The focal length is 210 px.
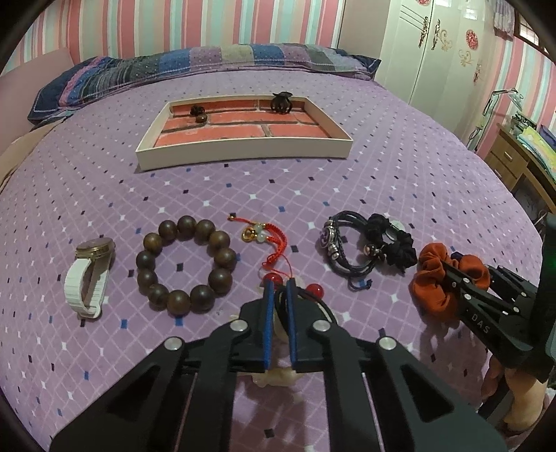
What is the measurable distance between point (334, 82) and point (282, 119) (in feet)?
2.040

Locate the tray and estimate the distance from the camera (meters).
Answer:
[243,151], 0.284 meters

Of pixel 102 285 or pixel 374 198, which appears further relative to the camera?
pixel 374 198

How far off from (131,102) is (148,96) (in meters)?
0.067

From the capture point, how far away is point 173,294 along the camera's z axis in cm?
14.2

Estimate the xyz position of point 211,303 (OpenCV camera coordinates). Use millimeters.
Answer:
(-50, 56, 149)

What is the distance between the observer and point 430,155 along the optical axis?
1.316ft

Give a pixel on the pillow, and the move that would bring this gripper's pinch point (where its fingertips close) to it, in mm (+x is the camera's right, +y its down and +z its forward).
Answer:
(195, 66), offset (-408, -827, 639)

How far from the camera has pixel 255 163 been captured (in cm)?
28.9

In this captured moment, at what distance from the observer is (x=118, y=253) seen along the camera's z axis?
17.3cm

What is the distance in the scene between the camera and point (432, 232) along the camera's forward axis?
0.229m

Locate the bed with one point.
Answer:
(348, 181)

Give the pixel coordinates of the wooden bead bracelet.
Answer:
(186, 266)

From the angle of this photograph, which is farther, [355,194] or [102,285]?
[355,194]

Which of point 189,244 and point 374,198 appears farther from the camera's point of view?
point 374,198

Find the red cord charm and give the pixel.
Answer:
(269, 237)

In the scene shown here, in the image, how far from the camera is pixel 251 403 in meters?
0.111

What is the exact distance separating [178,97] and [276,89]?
0.307 meters

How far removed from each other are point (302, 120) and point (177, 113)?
0.287 m

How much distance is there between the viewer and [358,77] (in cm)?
103.0

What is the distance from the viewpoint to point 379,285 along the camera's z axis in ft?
0.585

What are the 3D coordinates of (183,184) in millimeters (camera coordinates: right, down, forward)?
(-119, -55, 246)
